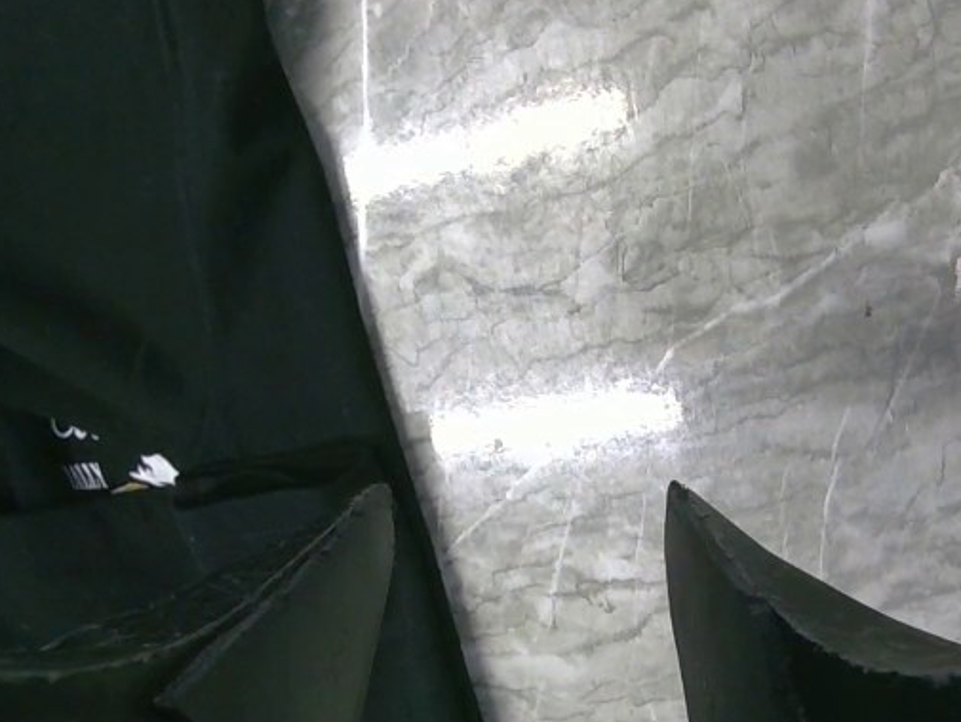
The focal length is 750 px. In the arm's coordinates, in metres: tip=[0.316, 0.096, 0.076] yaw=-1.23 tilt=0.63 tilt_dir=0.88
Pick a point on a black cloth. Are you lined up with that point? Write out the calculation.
Black cloth: at (141, 286)
Spot straight below the gripper: (617, 402)
Gap right in the image ~ -0.147 m
Gap up in the image ~ 0.027 m
Image right, in the arm's axes = (cos(yaw), sin(yaw)) = (cos(-1.23), sin(-1.23)) = (0.334, -0.942)
Image up, in the arm's axes = (-sin(yaw), cos(yaw)) = (0.942, 0.334)
Move = gap right * image right + gap up * image up = -0.147 * (0.334, -0.942) + 0.027 * (0.942, 0.334) = (-0.024, 0.147) m
Goal = tip + move = (0.316, 0.096) + (-0.024, 0.147) = (0.292, 0.243) m
Distance to move = sqrt((-0.024)**2 + 0.147**2) = 0.149 m
Lined up (within 0.02 m)? 0.149 >= 0.02, so no
